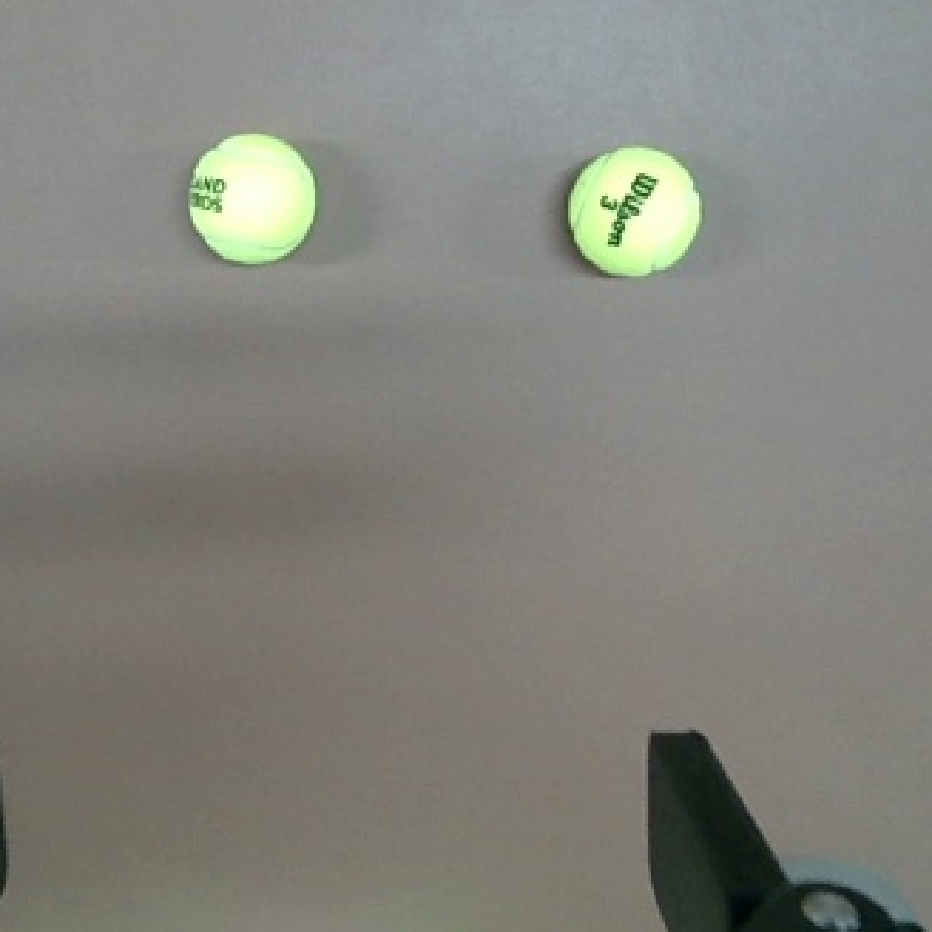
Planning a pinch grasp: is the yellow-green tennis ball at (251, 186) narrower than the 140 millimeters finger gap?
yes
